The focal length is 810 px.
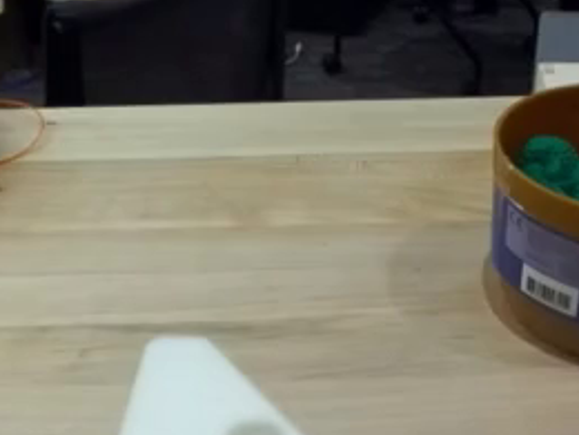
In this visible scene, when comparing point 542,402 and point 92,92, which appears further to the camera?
point 92,92

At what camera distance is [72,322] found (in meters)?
0.459

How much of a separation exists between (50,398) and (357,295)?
0.559ft

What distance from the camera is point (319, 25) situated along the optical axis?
9.630 ft

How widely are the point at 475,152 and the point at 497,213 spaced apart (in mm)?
191

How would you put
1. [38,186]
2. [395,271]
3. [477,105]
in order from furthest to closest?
[477,105], [38,186], [395,271]

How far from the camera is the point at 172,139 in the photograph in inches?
24.92

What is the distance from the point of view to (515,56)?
106.55 inches

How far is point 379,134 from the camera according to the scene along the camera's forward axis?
0.615m

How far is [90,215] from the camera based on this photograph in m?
0.552

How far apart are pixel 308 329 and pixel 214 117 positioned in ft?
0.884

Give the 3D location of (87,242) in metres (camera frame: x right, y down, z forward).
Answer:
(-0.126, 0.016, 0.524)

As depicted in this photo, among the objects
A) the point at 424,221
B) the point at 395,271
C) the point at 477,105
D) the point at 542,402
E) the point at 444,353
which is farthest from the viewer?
the point at 477,105

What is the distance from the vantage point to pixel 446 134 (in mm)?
608

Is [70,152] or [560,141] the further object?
[70,152]

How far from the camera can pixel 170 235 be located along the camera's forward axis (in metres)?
0.524

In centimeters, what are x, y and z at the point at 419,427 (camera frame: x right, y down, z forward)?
(6.1, 9.9, 37.4)

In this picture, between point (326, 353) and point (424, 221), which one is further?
point (424, 221)

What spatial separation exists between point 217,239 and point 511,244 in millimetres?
197

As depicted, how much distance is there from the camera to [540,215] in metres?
0.363

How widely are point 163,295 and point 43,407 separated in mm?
96

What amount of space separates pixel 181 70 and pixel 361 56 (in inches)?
72.62

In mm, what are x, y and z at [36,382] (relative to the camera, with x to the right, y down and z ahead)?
(-127, 84, 422)
